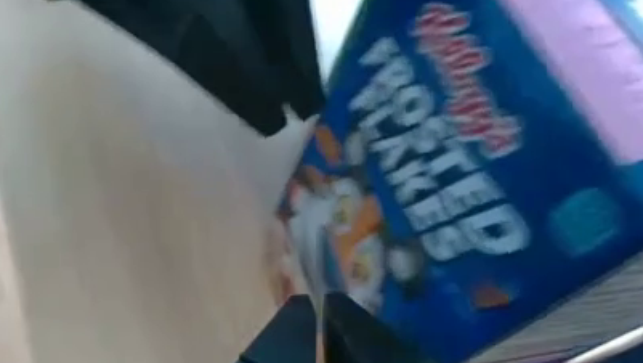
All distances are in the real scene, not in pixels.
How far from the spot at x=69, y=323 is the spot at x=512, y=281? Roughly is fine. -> 0.12 m
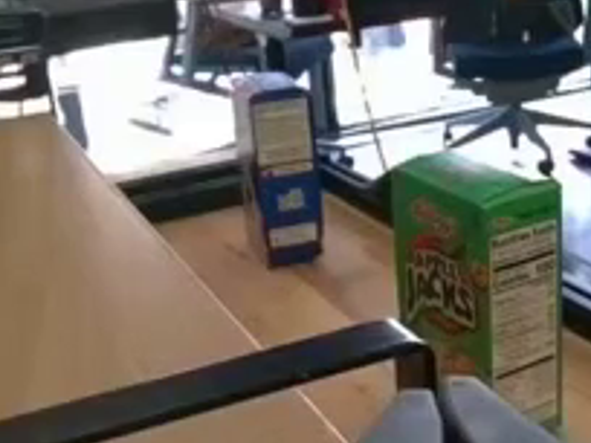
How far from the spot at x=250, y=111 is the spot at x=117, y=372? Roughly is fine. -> 0.45 m
